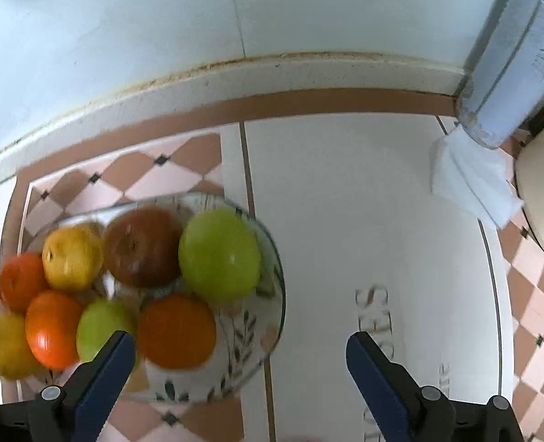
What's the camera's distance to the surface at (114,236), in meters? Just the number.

0.167

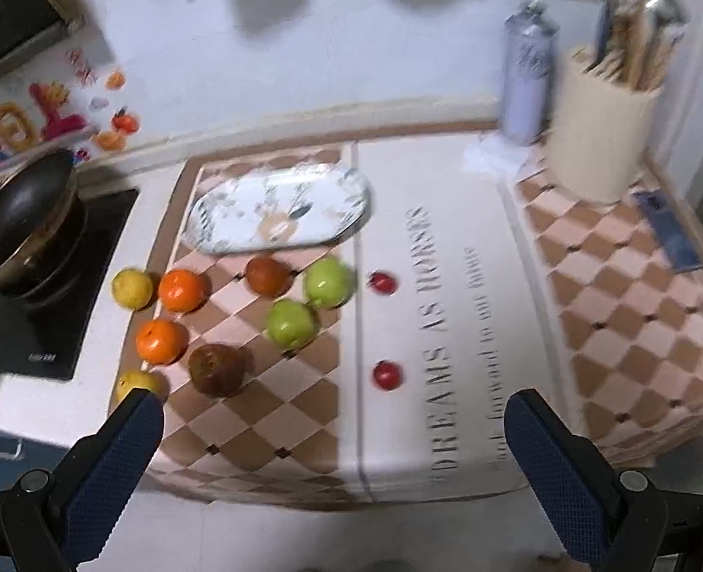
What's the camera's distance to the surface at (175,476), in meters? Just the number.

0.465

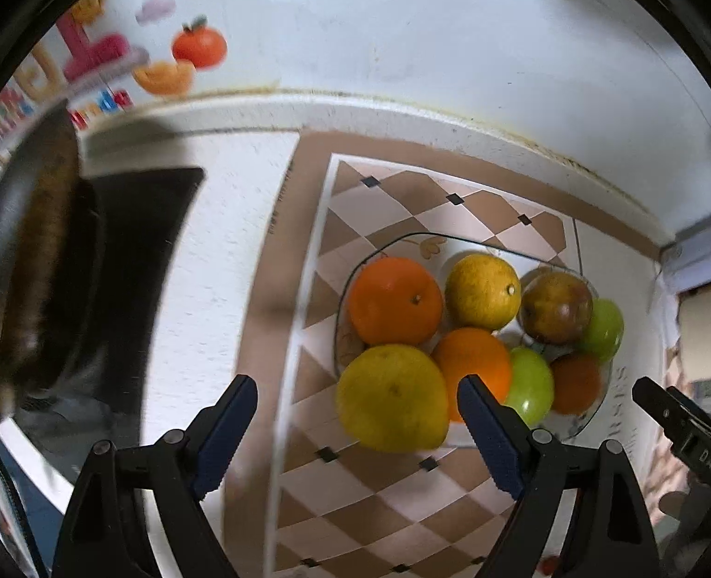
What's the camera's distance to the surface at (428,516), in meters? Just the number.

0.182

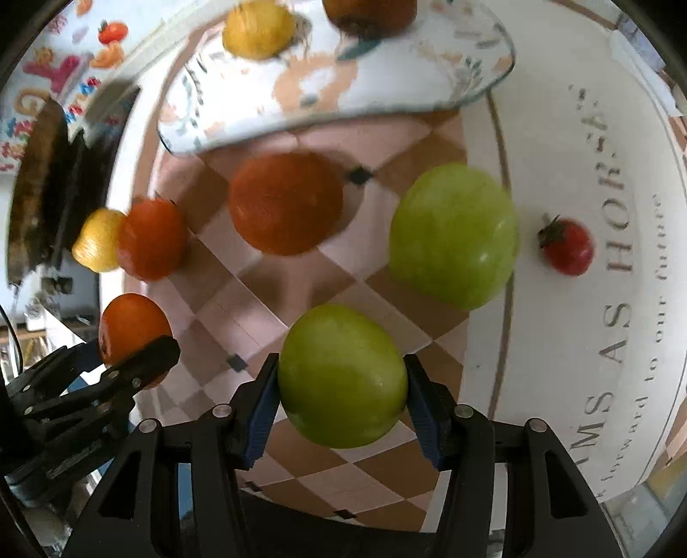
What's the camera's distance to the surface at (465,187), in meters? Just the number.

0.083

